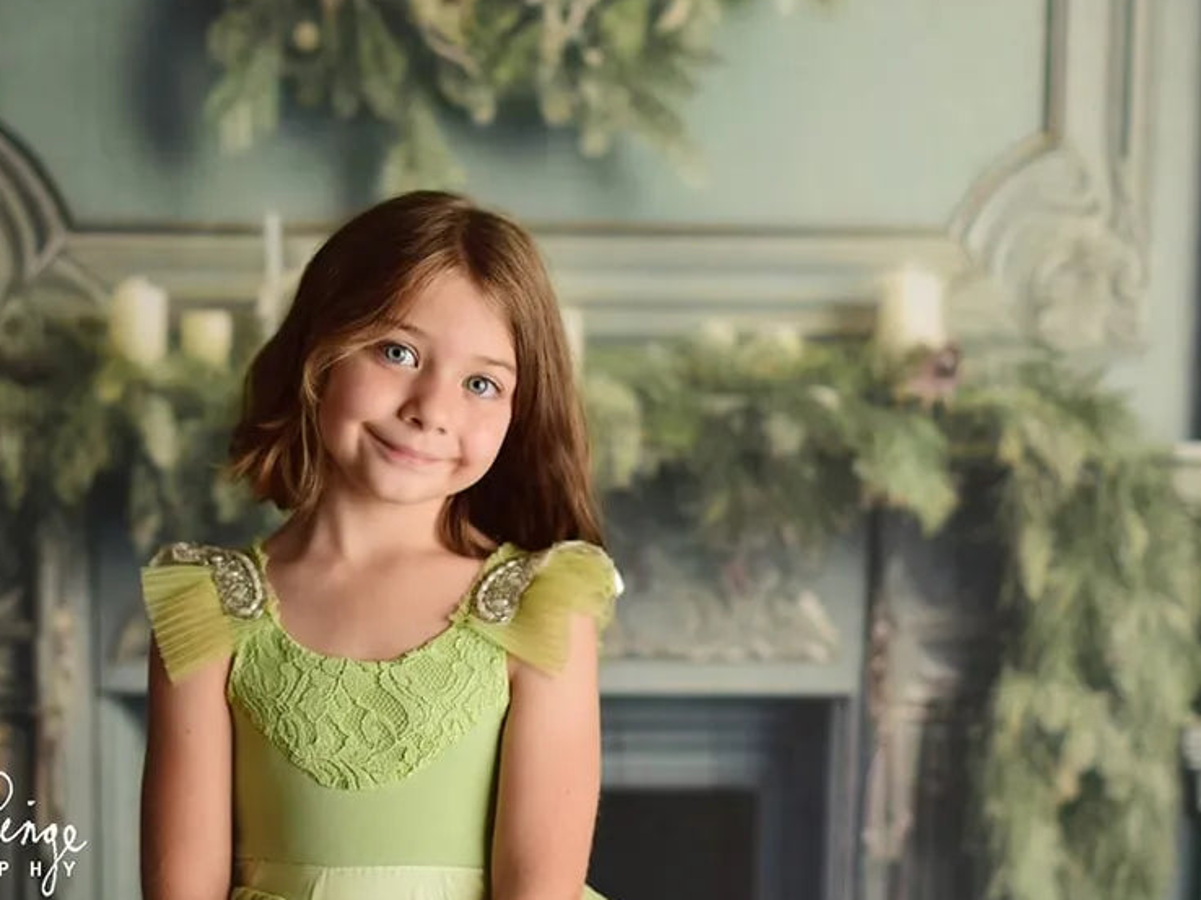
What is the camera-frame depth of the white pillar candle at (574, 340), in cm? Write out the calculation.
Edge pixels: (569, 305), (582, 368)
True span parallel to the image plane ~ 7.9 cm
Span in pixels = sqrt((582 - 569)**2 + (368 - 305)**2) = 64 px
Focal length ~ 1790 px
Distance from the camera = focal length * true span / span in pixels = 1790 * 7.9 / 64 = 221.0 cm
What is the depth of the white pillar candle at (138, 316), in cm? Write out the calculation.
Edge pixels: (140, 276), (140, 367)
True span parallel to the image plane ~ 11.1 cm
Span in pixels = 367 - 276 = 91 px
Distance from the camera = focal length * true span / span in pixels = 1790 * 11.1 / 91 = 218.3 cm
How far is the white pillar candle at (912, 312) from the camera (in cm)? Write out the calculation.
Edge pixels: (911, 264), (911, 349)
True span parallel to the image plane ~ 10.5 cm
Span in pixels = 349 - 264 = 85 px
Distance from the camera = focal length * true span / span in pixels = 1790 * 10.5 / 85 = 221.1 cm
